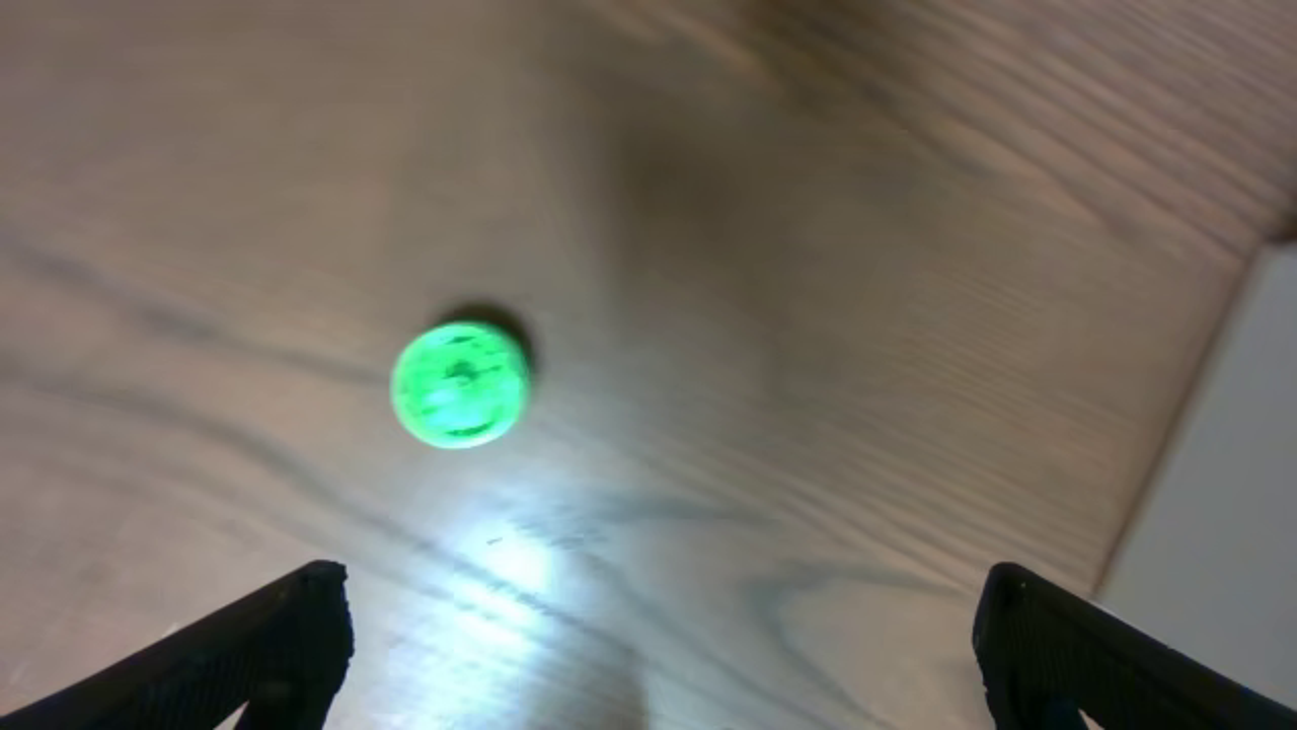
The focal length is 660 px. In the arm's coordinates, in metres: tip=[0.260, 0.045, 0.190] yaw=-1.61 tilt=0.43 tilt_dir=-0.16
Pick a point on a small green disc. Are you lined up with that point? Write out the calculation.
Small green disc: pixel (461, 382)
Spot straight below the gripper: (624, 428)
Error right in the image: about -0.068 m
Error up in the image: about 0.022 m
Image right, in the arm's axes = (cos(yaw), sin(yaw)) = (cos(-1.61), sin(-1.61)) = (-0.039, -0.999)
Image up, in the arm's axes = (-sin(yaw), cos(yaw)) = (0.999, -0.039)
Move = error right * image right + error up * image up = -0.068 * (-0.039, -0.999) + 0.022 * (0.999, -0.039) = (0.025, 0.067) m
Goal = tip + move = (0.260, 0.045) + (0.025, 0.067) = (0.285, 0.112) m
Length of the move = sqrt(0.025^2 + 0.067^2) = 0.072 m
Lined up (within 0.02 m)? 0.072 >= 0.02, so no
